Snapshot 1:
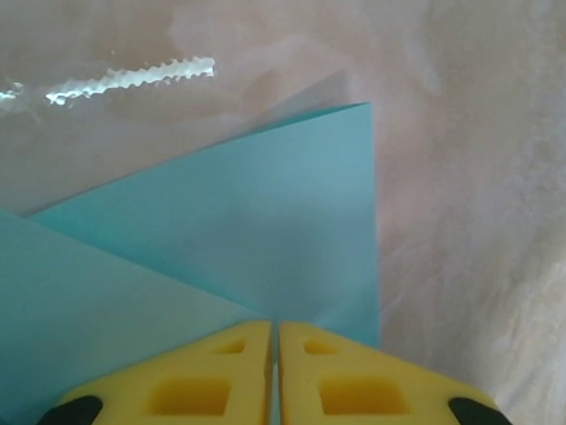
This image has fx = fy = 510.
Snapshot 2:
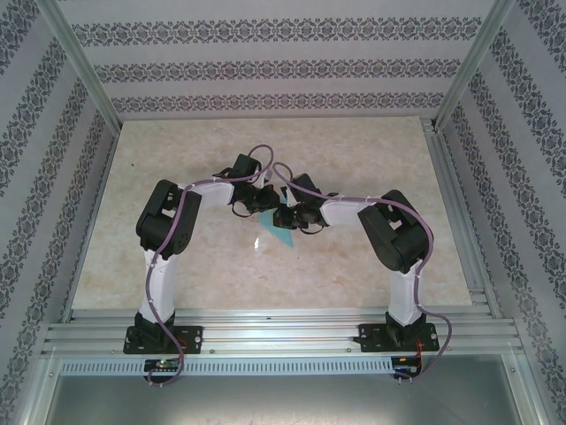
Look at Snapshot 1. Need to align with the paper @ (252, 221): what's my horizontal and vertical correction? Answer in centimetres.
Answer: left: 0.4, then up: 2.3
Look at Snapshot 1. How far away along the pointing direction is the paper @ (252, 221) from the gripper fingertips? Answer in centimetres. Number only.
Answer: 0.6
